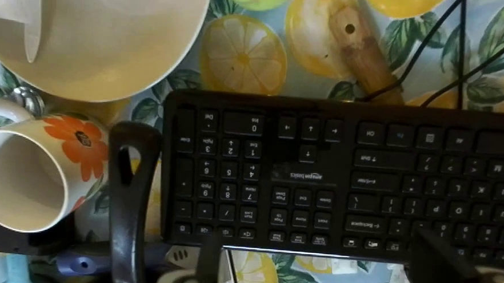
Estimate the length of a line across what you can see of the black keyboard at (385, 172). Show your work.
True size ≈ 13.3 cm
Endpoints: (379, 260), (391, 106)
Size in the image = √((391 − 379)² + (260 − 106)²) = 154 px
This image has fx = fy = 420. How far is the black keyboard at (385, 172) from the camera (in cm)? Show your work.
Depth = focal length × true size ÷ size in the image = 420 × 13.3 ÷ 154 = 36.3 cm
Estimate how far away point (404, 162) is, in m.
0.346
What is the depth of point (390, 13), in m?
0.336
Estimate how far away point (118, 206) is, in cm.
29.9
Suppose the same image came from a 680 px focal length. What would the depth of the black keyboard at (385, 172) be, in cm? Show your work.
Depth = focal length × true size ÷ size in the image = 680 × 13.3 ÷ 154 = 58.7 cm
